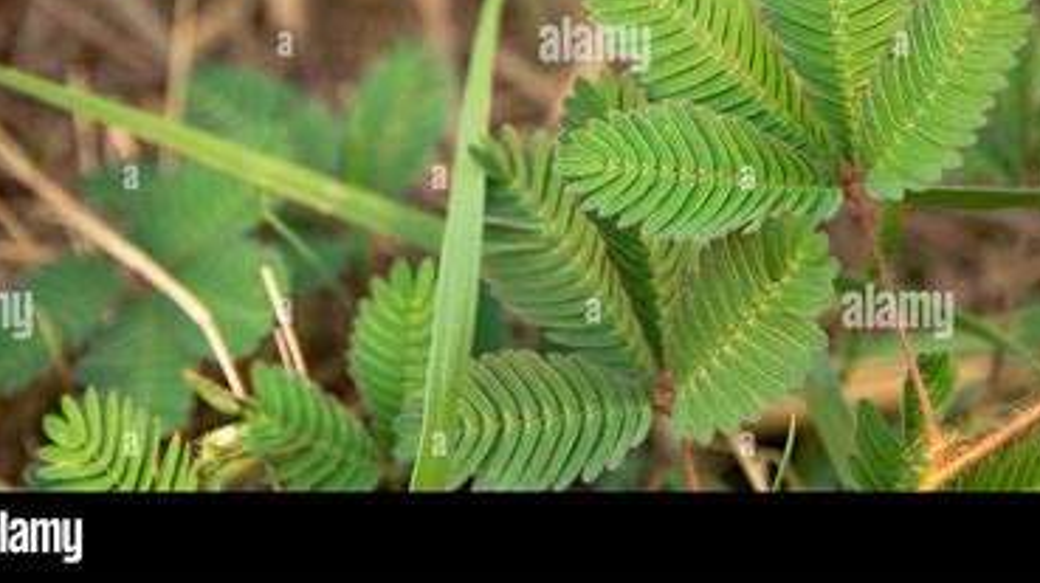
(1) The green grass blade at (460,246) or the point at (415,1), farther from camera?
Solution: the point at (415,1)
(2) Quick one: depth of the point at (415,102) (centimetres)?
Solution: about 40.9 centimetres
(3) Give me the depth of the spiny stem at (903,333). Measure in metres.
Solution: about 0.327 metres
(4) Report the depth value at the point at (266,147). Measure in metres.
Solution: about 0.390 metres
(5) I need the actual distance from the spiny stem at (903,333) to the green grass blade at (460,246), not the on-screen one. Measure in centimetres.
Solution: about 6.0 centimetres
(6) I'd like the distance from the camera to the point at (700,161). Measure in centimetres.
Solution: about 32.5 centimetres
